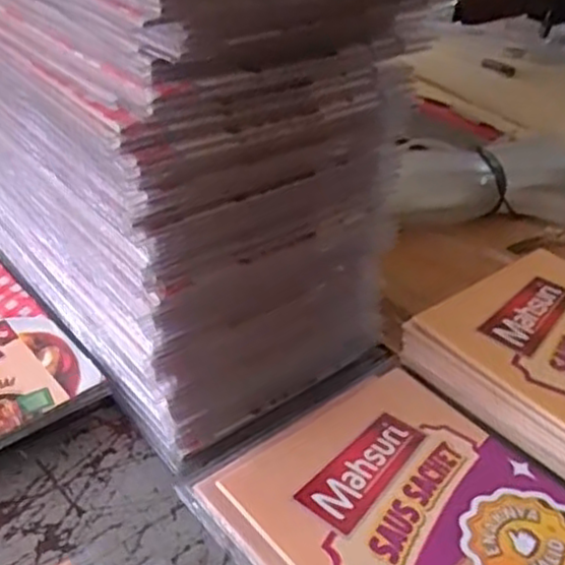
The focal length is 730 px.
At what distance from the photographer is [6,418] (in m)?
0.340

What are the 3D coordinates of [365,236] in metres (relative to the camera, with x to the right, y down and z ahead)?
(0.039, -0.022, 0.357)

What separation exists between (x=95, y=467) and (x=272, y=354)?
10.4 centimetres

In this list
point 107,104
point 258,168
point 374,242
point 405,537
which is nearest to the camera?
point 107,104

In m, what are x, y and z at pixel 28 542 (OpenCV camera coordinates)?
(-0.113, 0.115, 0.311)

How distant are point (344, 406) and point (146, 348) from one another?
0.404 feet

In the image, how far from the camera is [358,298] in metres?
0.380

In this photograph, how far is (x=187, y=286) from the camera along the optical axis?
0.962 ft

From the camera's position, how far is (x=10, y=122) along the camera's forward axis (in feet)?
1.076

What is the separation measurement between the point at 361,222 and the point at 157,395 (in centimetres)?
12.6

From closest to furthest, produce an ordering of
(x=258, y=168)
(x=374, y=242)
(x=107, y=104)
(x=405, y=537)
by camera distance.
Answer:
(x=107, y=104)
(x=258, y=168)
(x=405, y=537)
(x=374, y=242)

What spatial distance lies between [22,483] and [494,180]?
0.386m

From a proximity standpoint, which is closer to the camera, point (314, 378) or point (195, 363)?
point (195, 363)

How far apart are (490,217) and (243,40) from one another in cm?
33.6

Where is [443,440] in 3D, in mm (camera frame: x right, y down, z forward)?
(78, 77, 368)

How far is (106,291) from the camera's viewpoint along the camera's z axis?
1.045 ft

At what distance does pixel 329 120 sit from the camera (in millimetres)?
298

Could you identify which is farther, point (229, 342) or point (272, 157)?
point (229, 342)

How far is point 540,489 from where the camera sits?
0.349 m

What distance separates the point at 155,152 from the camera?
25.1 cm

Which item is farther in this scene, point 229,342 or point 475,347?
point 475,347

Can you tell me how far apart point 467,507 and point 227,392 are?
0.394 ft

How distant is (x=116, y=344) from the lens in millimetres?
329
